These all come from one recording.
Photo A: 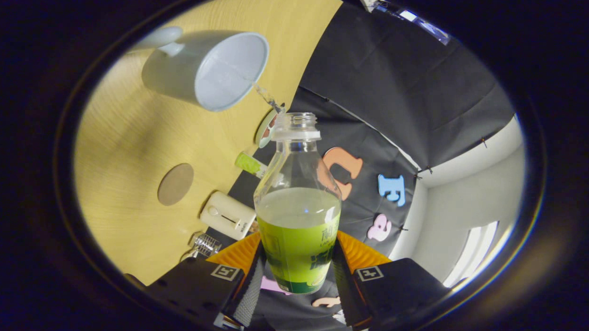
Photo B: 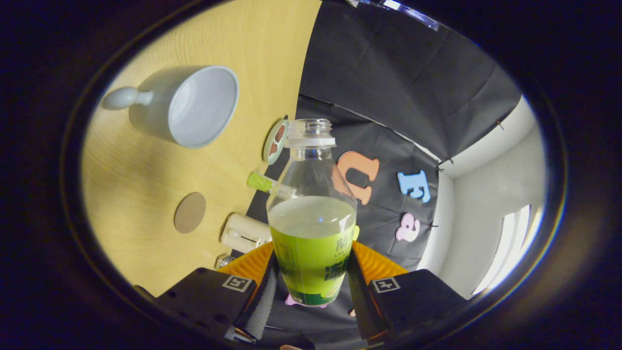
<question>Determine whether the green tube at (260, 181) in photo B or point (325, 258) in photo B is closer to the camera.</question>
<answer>Point (325, 258) in photo B</answer>
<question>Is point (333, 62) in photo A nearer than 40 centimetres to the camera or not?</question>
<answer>No</answer>
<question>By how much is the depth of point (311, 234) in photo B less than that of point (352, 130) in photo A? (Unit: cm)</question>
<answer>87.9 centimetres</answer>
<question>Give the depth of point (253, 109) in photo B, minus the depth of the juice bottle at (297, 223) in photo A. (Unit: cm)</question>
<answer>29.9 centimetres</answer>
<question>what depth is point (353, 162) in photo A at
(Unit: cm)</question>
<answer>96.0 centimetres</answer>
